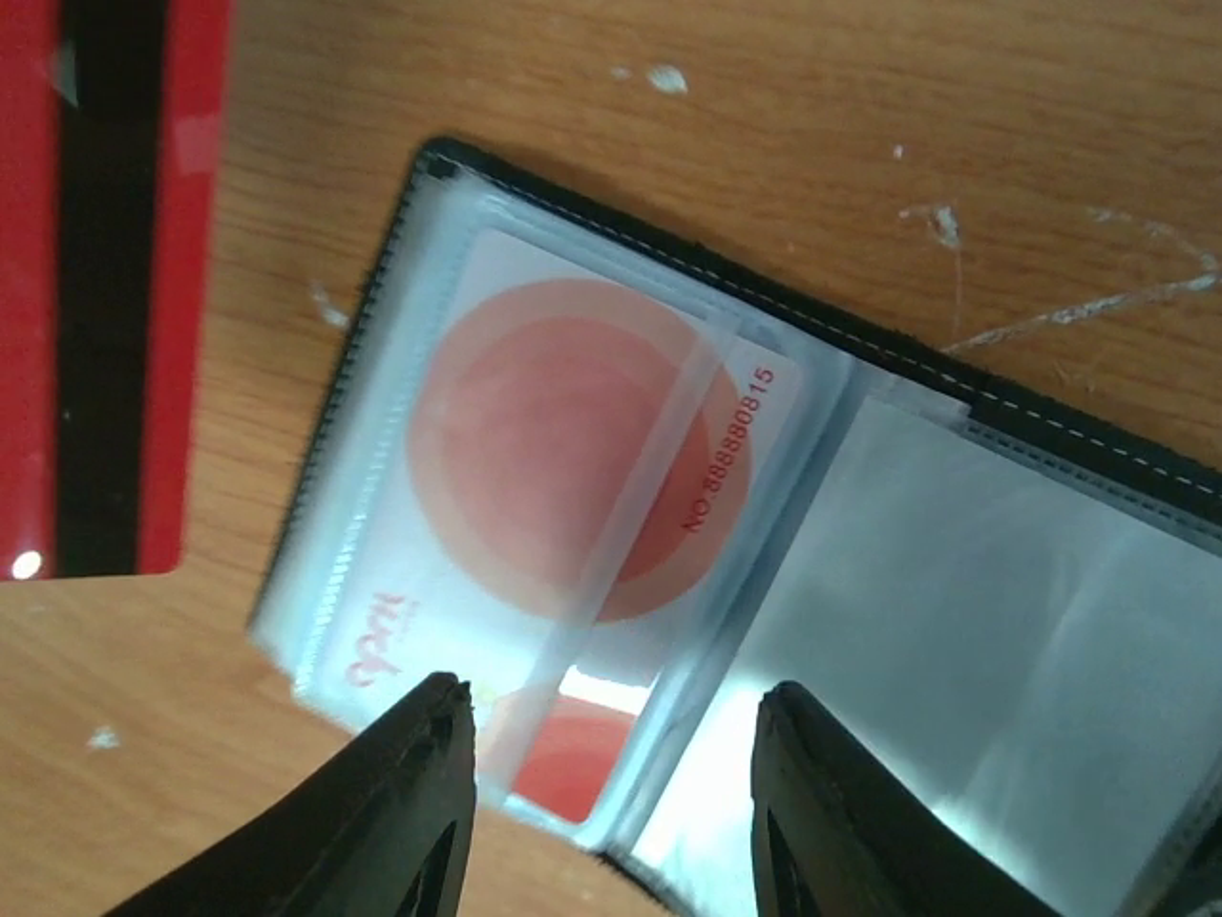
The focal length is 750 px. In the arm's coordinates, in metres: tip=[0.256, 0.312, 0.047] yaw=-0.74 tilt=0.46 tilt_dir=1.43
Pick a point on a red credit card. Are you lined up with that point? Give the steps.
Red credit card: at (107, 85)
Where the gripper would land: (662, 647)
Error right in the image ≈ -0.055 m
Error up in the image ≈ 0.077 m
Image right, in the arm's axes = (cos(yaw), sin(yaw)) = (cos(-0.74), sin(-0.74)) = (0.738, -0.674)
Image up, in the arm's axes = (-sin(yaw), cos(yaw)) = (0.674, 0.738)
Move = error right · image right + error up · image up = -0.055 · (0.738, -0.674) + 0.077 · (0.674, 0.738) = (0.011, 0.094) m
Goal = tip + move = (0.256, 0.312) + (0.011, 0.094) = (0.267, 0.406) m
Distance to move = √(0.011² + 0.094²) = 0.095 m
Lined up (within 0.02 m)? 0.095 ≥ 0.02, so no
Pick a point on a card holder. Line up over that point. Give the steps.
Card holder: at (621, 482)
Where the gripper would land: (662, 647)
Error right in the image ≈ -0.005 m
Error up in the image ≈ 0.026 m
Image right, in the arm's axes = (cos(yaw), sin(yaw)) = (cos(-0.74), sin(-0.74)) = (0.738, -0.674)
Image up, in the arm's axes = (-sin(yaw), cos(yaw)) = (0.674, 0.738)
Move = error right · image right + error up · image up = -0.005 · (0.738, -0.674) + 0.026 · (0.674, 0.738) = (0.014, 0.023) m
Goal = tip + move = (0.256, 0.312) + (0.014, 0.023) = (0.270, 0.335) m
Distance to move = √(0.014² + 0.023²) = 0.027 m
Lined up already (within 0.02 m)? 0.027 ≥ 0.02, so no
